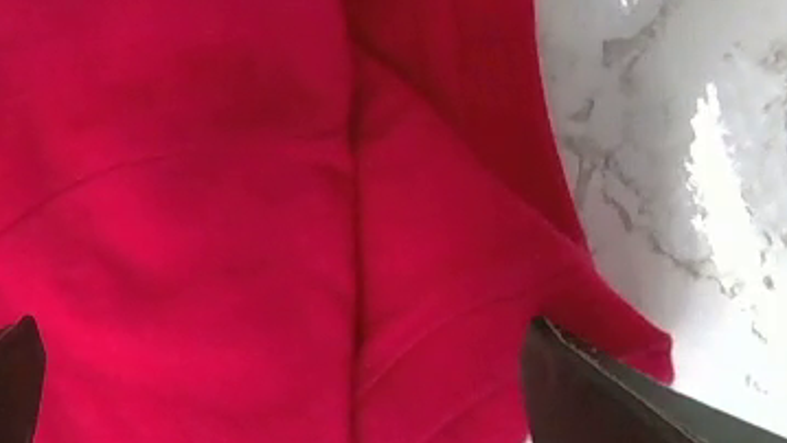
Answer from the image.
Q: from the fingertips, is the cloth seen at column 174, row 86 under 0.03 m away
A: No
